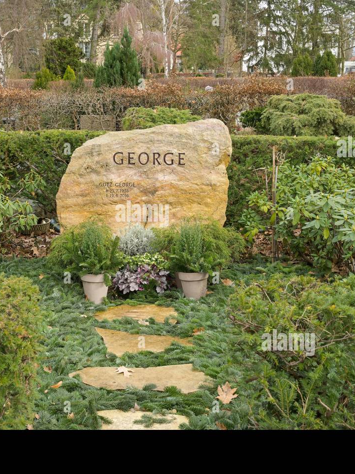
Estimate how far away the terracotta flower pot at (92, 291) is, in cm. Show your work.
Edge pixels: (94, 274), (94, 304)
Actual span ~ 32.1 cm
Span in the image = 304 - 274 = 30 px
Focal length ~ 590 px
Distance = focal length * actual span / span in the image = 590 * 32.1 / 30 = 631.3 cm
